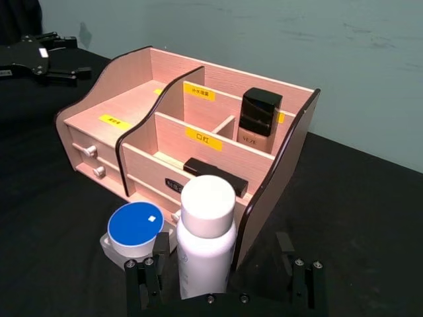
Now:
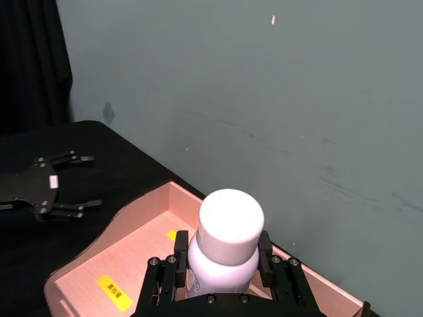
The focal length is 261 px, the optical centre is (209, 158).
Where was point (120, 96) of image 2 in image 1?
[93, 11]
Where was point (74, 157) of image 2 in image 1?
[57, 37]
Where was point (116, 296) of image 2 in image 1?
[116, 123]
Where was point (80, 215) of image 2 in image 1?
[73, 77]
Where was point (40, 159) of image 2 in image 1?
[27, 36]
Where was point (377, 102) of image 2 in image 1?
out of view
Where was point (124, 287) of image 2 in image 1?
[122, 118]
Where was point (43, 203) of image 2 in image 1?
[39, 67]
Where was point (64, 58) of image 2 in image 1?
out of view
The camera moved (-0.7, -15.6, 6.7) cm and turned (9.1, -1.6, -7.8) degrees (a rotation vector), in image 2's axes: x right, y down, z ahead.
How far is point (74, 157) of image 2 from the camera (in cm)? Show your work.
Same point in image 1: (57, 37)
Lens distortion: small
Corrected for the turn = (57, 37) rotated by (-9.1, 1.6, 7.8) degrees = (89, 68)
Parallax in y = 68 - 157 = -89 px
Pixels from centre = 68 - 158 = -90 px
Depth = (focal length * move down - pixels from centre * move ahead) / parallax = (261 * (-15.6) - (-90) * 6.7) / (-89) = (-4071.6 - (-603)) / (-89) = -3468.6 / (-89) = 39.0 cm
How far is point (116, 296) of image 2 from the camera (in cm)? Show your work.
Same point in image 1: (116, 123)
Lens distortion: small
Corrected for the turn = (116, 123) rotated by (-9.1, 1.6, 7.8) degrees = (128, 153)
Parallax in y = 153 - 296 = -143 px
Pixels from centre = 153 - 158 = -5 px
Depth = (focal length * move down - pixels from centre * move ahead) / parallax = (261 * (-15.6) - (-5) * 6.7) / (-143) = (-4071.6 - (-33.5)) / (-143) = -4038.1 / (-143) = 28.2 cm
